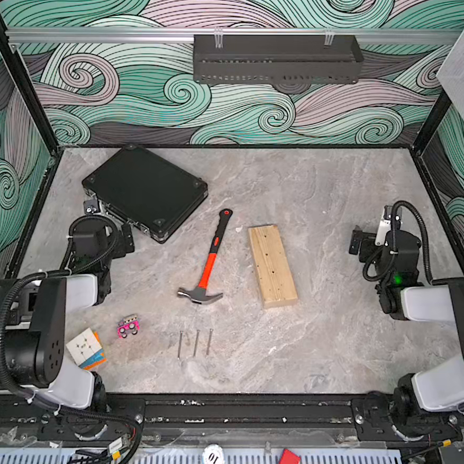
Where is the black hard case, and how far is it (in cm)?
(136, 183), 105.9 cm
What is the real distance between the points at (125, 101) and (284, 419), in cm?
90.6
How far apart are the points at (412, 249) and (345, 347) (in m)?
0.283
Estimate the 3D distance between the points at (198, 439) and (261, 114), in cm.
85.3
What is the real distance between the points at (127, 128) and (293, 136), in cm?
53.8
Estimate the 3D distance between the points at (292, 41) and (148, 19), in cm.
36.3
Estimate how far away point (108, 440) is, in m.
0.723
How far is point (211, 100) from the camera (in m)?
1.151
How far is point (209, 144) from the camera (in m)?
1.271
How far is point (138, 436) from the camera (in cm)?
74.0
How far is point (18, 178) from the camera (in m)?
1.074
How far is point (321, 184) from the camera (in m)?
1.143
